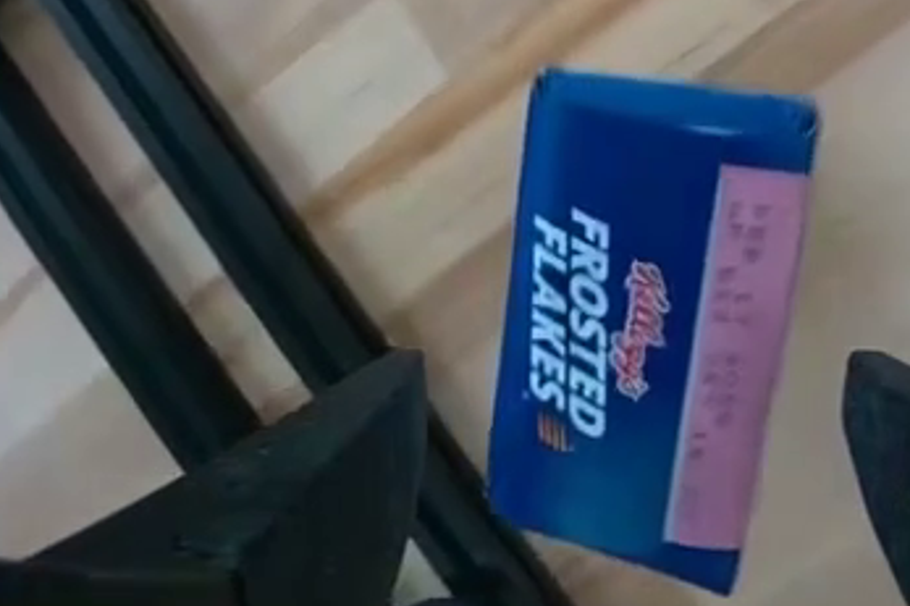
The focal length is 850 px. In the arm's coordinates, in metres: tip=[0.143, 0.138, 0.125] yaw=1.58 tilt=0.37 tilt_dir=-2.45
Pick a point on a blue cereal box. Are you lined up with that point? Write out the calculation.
Blue cereal box: at (667, 163)
Where the gripper would land: (657, 359)
Offset right in the image ≈ 0.002 m
Offset up in the image ≈ 0.029 m
Image right, in the arm's axes = (cos(yaw), sin(yaw)) = (cos(1.58), sin(1.58)) = (-0.009, 1.000)
Image up, in the arm's axes = (-sin(yaw), cos(yaw)) = (-1.000, -0.009)
Move = offset right · image right + offset up · image up = 0.002 · (-0.009, 1.000) + 0.029 · (-1.000, -0.009) = (-0.029, 0.002) m
Goal = tip + move = (0.143, 0.138) + (-0.029, 0.002) = (0.114, 0.140) m
Length of the move = √((-0.029)² + 0.002²) = 0.029 m
Lined up (within 0.02 m)? 0.029 ≥ 0.02, so no
